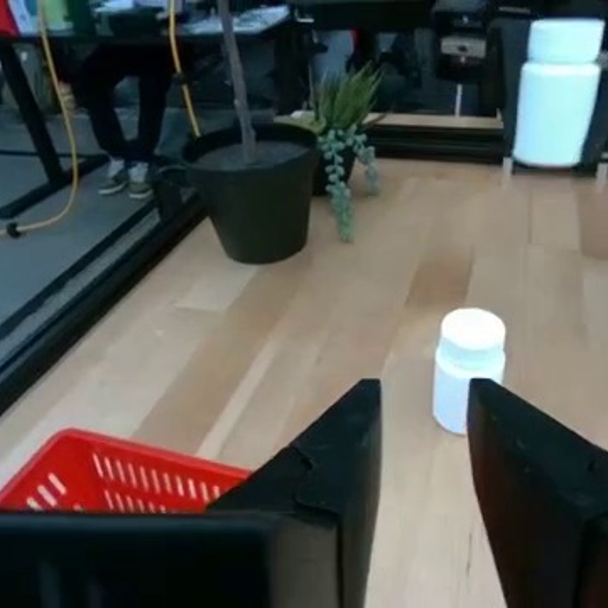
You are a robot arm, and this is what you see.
Input: Panning which way, right or left, would carry the basket located at (93,472) out of view before it ever reaches the centre?
Output: right
Input: If horizontal pixel positions are counted from the image's right edge, is the bottle located at (468,357)'s value smaller or larger than the gripper's?
Output: smaller
Input: Suppose another picture is butted against this photo's left edge. Is the bottle located at (468,357) nearer that shared border than the opposite edge?
Output: no
